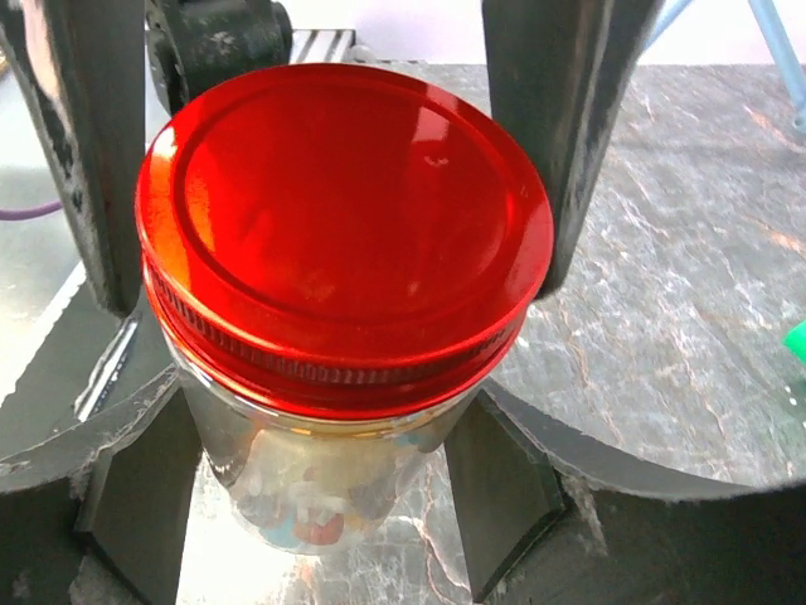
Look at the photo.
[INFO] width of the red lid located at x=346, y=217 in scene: 56 mm.
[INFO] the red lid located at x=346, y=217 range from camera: 77 mm.
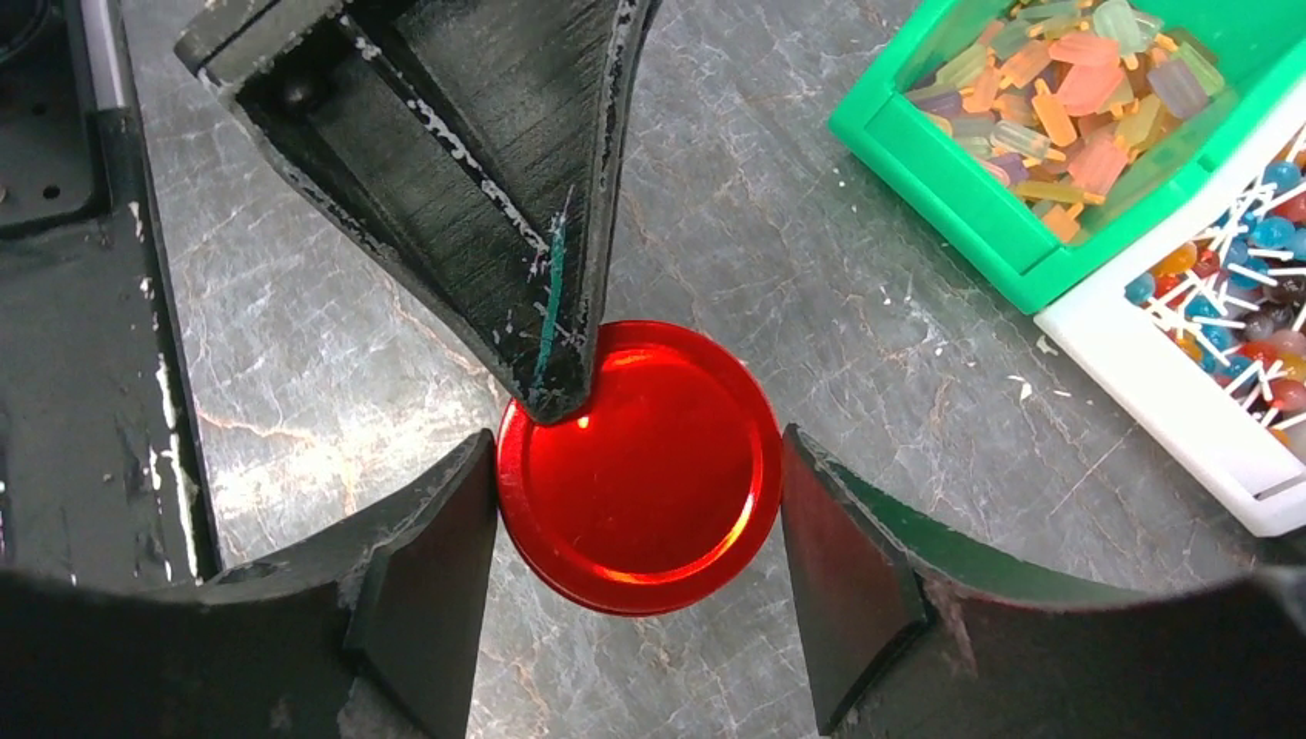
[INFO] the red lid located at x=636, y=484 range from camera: 138 mm.
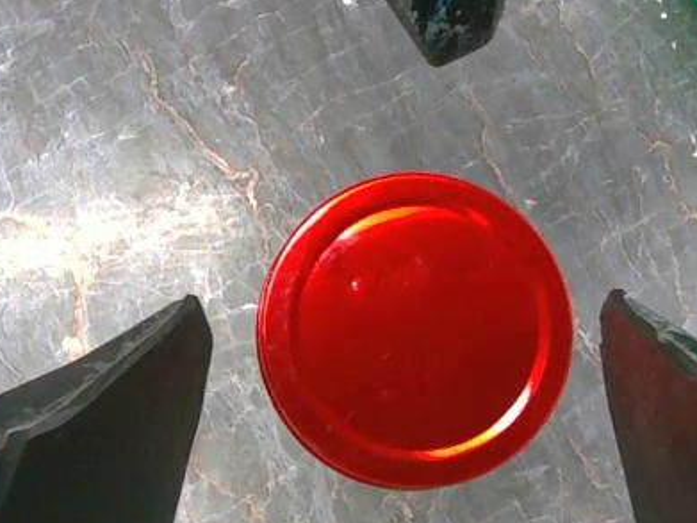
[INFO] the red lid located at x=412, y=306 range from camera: 150 mm.
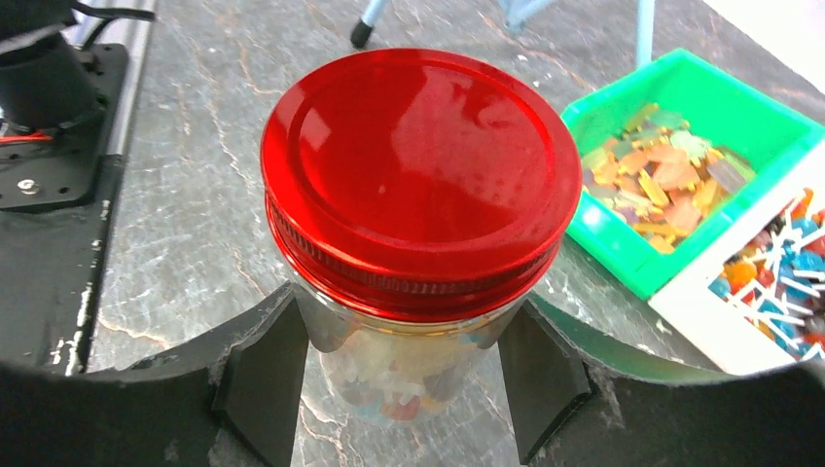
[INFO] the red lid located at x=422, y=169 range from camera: 77 mm.
